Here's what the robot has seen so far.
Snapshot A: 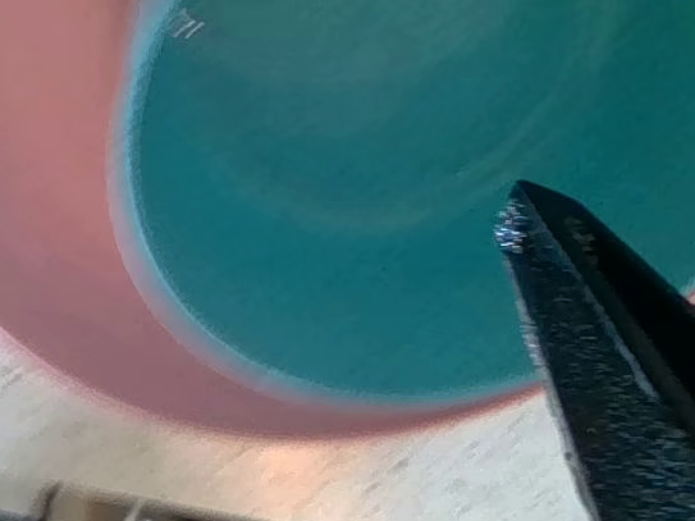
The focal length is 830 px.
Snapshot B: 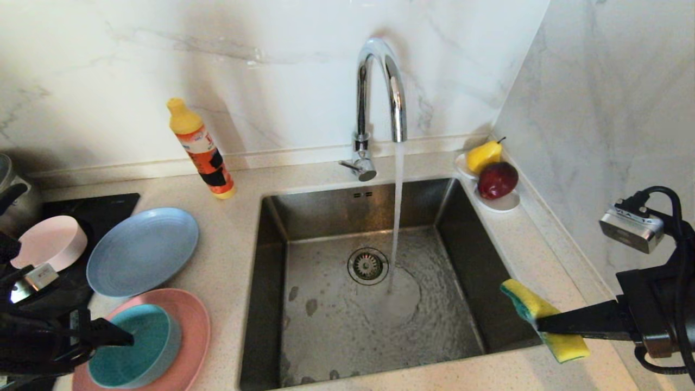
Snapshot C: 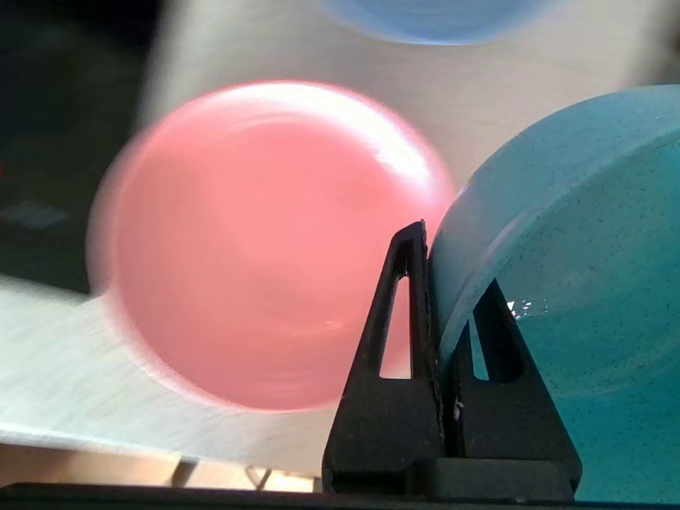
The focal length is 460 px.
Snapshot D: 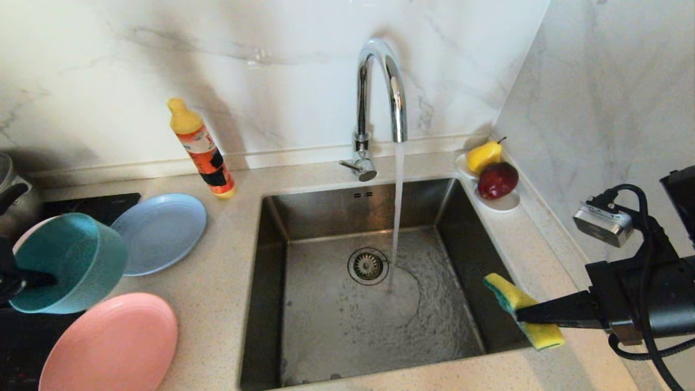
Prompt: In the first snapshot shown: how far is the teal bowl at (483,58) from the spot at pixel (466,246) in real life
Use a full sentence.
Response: As the crow flies, the spot at pixel (466,246) to the teal bowl at (483,58) is 4.4 cm.

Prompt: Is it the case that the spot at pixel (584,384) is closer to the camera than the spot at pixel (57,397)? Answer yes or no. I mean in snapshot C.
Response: yes

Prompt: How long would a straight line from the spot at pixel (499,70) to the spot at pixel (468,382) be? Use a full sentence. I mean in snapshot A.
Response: The direct distance between the spot at pixel (499,70) and the spot at pixel (468,382) works out to 7.2 cm.

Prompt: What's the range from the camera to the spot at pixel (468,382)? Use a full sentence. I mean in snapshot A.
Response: The camera's distance to the spot at pixel (468,382) comes out to 20.7 cm.

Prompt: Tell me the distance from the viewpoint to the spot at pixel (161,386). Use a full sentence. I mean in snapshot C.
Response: The camera's distance to the spot at pixel (161,386) comes out to 32.0 cm.

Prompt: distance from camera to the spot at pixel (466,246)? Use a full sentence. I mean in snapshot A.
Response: In camera coordinates, the spot at pixel (466,246) has a depth of 21.1 cm.

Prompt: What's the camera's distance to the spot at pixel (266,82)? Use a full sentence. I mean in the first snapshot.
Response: In camera coordinates, the spot at pixel (266,82) has a depth of 18.1 cm.

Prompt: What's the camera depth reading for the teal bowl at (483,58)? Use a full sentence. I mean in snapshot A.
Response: The estimated depth of the teal bowl at (483,58) from the camera is 19.6 cm.

